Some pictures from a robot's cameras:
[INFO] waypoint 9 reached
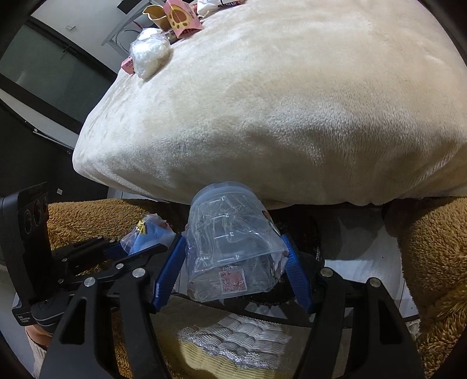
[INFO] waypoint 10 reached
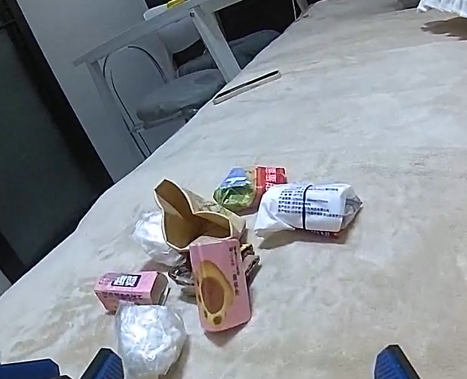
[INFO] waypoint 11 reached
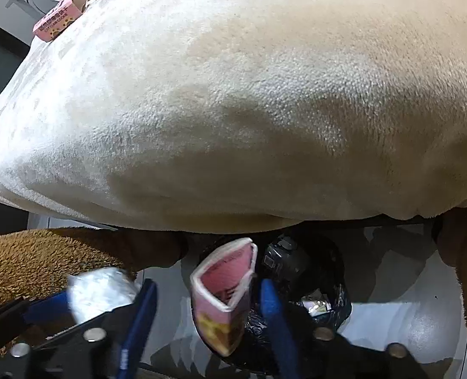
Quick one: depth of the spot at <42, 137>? 13.7 cm
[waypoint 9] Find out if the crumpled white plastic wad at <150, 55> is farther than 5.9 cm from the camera yes
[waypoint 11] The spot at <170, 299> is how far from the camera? 56.7 cm
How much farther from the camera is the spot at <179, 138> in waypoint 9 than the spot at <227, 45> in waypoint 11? 3.1 cm
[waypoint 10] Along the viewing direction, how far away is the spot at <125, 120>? 155.6 cm
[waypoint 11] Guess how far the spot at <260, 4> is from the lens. 9.1 cm
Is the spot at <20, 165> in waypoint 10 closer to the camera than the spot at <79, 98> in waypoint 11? no
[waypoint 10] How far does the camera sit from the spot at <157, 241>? 36.7 cm
